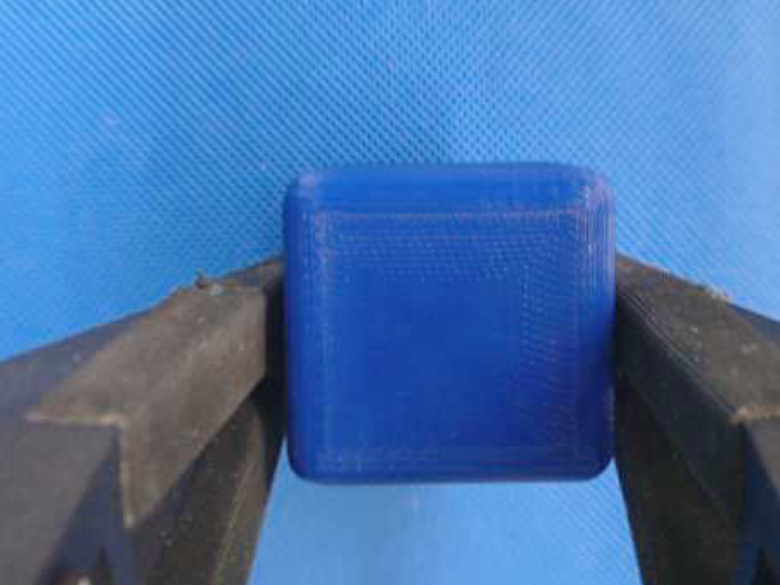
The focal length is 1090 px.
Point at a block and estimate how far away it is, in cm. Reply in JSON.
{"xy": [447, 322], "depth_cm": 12.8}
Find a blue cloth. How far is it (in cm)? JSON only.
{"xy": [452, 21], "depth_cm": 17.9}
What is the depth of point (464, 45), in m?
0.180
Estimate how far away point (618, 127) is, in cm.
18.4
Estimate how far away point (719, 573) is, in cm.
12.2
